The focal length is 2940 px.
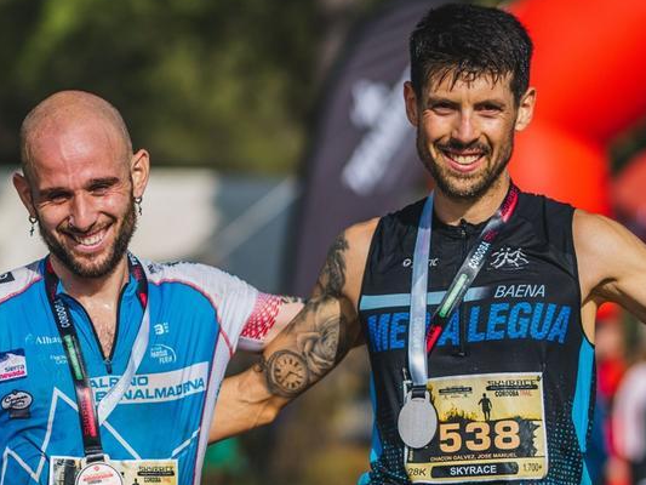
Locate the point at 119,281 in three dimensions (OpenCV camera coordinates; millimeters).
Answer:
(-541, 105, 7801)

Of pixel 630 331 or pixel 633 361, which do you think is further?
pixel 630 331

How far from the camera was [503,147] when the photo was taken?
7.39 m

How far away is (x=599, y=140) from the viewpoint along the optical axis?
18534 mm

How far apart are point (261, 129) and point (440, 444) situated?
48754 mm

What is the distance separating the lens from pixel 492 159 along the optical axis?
291 inches

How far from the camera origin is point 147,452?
7.53 metres

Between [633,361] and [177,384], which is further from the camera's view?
[633,361]

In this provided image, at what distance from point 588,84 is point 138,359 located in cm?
1056

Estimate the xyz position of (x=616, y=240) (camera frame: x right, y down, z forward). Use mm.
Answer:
(739, -5, 7411)

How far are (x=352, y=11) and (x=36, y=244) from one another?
4030 mm

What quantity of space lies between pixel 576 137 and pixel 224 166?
1562 inches

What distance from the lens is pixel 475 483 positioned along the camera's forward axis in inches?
286

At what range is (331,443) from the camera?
26.7 m

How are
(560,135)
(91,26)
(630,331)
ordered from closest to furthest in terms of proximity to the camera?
(560,135), (91,26), (630,331)

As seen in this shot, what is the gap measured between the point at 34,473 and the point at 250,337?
0.99 metres

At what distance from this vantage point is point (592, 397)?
747 cm

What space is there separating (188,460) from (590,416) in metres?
1.07

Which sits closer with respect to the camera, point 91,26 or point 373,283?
point 373,283

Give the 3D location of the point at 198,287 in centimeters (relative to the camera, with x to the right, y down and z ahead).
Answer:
(-34, 12, 803)

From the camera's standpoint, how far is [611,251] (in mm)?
7395

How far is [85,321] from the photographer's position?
301 inches

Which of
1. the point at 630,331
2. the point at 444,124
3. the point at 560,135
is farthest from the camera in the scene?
the point at 630,331
